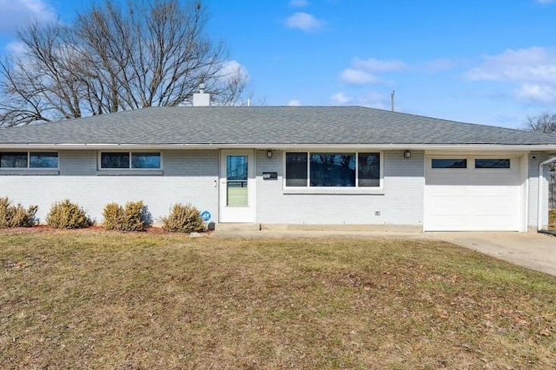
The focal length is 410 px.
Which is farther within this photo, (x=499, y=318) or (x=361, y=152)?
(x=361, y=152)

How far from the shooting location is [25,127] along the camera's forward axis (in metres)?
12.9

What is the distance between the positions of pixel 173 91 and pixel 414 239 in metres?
22.5

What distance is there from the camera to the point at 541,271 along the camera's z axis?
6.93 meters

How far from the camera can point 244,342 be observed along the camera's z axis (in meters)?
3.84

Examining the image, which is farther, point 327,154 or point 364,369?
point 327,154

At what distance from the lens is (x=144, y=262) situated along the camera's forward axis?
687 centimetres

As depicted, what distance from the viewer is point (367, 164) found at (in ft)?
38.5

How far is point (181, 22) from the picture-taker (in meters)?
28.0

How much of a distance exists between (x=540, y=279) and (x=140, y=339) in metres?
5.67

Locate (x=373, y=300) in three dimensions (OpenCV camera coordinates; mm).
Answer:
(1148, 1406, 4976)

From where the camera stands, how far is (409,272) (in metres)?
6.26

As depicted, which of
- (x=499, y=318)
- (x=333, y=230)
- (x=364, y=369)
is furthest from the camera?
(x=333, y=230)

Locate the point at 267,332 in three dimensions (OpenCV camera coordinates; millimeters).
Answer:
(-111, 1478, 4049)

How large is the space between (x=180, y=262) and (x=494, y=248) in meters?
6.88

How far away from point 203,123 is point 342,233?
5.73m

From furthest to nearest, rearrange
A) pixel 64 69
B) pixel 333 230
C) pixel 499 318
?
pixel 64 69
pixel 333 230
pixel 499 318

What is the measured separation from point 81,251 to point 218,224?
445 centimetres

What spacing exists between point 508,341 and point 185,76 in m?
27.3

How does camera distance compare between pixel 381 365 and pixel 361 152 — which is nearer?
pixel 381 365

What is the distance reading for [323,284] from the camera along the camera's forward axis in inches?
222

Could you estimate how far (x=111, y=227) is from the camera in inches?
436

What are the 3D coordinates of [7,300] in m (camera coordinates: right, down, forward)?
(-3.38, 1.44, 4.99)
